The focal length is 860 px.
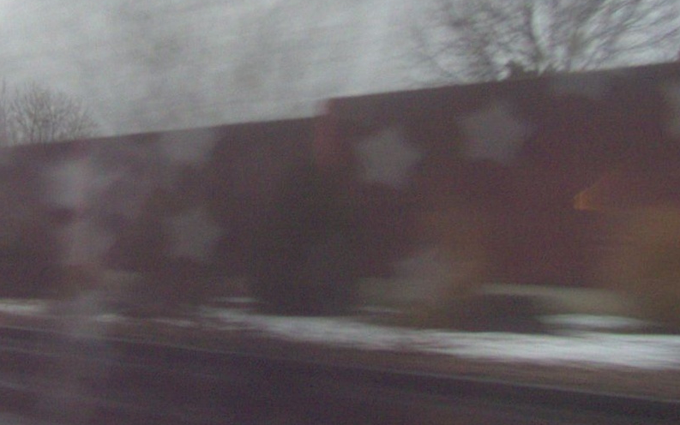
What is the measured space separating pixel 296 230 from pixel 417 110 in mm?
602

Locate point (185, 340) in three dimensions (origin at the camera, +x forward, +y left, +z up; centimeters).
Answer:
(955, 171, -141)

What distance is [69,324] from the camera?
10979 mm

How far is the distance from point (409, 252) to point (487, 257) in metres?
0.35

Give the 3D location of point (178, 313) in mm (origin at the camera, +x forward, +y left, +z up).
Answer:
(11293, 2120, -1321)

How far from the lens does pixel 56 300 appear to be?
12192 mm

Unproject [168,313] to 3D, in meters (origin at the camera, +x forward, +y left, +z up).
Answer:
(11.26, 2.25, -1.32)

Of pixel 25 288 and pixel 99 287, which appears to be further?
pixel 25 288

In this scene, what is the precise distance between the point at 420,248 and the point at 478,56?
55 centimetres

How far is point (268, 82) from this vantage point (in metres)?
2.34

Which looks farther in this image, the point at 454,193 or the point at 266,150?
the point at 266,150

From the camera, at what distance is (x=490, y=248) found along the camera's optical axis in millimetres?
2517

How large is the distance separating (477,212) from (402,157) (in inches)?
14.4

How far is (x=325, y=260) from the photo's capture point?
223 centimetres

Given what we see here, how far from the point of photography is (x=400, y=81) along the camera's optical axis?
2439 mm

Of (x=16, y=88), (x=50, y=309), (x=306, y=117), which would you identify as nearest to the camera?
(x=306, y=117)

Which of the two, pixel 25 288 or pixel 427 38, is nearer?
pixel 427 38

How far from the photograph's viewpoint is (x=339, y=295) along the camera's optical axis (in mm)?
2741

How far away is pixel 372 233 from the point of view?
262 cm

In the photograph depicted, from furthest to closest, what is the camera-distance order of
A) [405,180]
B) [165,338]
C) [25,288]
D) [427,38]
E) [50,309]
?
[25,288] → [50,309] → [165,338] → [427,38] → [405,180]

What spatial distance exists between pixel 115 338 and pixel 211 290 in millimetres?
5748

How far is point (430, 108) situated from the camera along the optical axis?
265 centimetres

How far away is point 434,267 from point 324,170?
39cm
